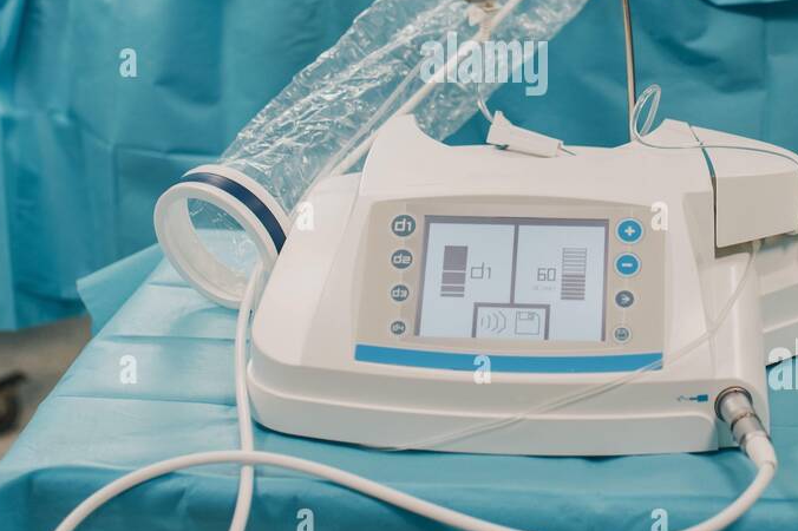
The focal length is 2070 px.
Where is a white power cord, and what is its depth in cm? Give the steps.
Location: (393, 495)
Opposite edges: (74, 507), (761, 489)
Apparent size = sqrt((761 - 74)^2 + (507 - 489)^2) = 687 px
Actual size: about 38.0 cm
Distance from the camera = focal length * actual size / apparent size = 2070 * 38.0 / 687 = 114.5 cm
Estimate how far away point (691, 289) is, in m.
1.216
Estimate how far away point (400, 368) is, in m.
1.192
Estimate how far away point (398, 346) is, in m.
1.203
